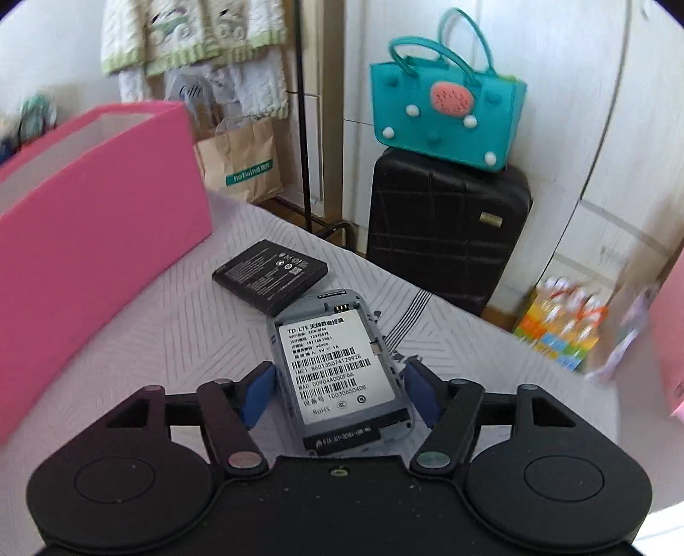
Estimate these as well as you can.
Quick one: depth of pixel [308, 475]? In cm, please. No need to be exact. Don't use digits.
five centimetres
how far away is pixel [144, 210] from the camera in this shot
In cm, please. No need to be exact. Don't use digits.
eighteen centimetres
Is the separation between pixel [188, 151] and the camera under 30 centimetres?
yes
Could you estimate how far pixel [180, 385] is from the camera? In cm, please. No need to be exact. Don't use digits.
sixteen centimetres
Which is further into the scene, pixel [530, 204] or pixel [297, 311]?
pixel [530, 204]
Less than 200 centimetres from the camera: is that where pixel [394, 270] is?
yes
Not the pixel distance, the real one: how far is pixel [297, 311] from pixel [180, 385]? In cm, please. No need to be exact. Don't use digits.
eight centimetres
